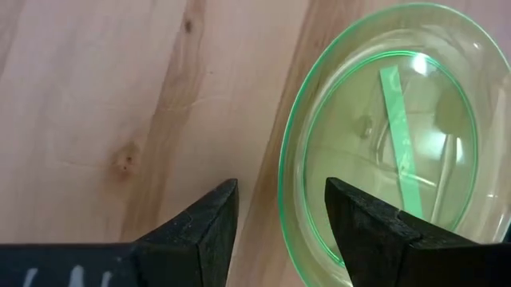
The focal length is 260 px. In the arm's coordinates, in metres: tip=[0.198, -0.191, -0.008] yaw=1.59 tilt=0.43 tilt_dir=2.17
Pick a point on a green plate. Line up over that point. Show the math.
Green plate: at (383, 135)
Spot straight below the gripper: (271, 185)
Error right in the picture ≈ 0.061 m
Error up in the picture ≈ 0.021 m
Picture right, in the arm's axes = (cos(yaw), sin(yaw)) = (cos(1.59), sin(1.59)) = (-0.019, 1.000)
Picture up, in the arm's axes = (-sin(yaw), cos(yaw)) = (-1.000, -0.019)
Move = error right · picture right + error up · picture up = 0.061 · (-0.019, 1.000) + 0.021 · (-1.000, -0.019) = (-0.022, 0.061) m
Goal = tip + move = (0.198, -0.191) + (-0.022, 0.061) = (0.176, -0.130) m
Distance to move = √((-0.022)² + 0.061²) = 0.065 m
Lined up already (within 0.02 m)? 0.065 ≥ 0.02, so no
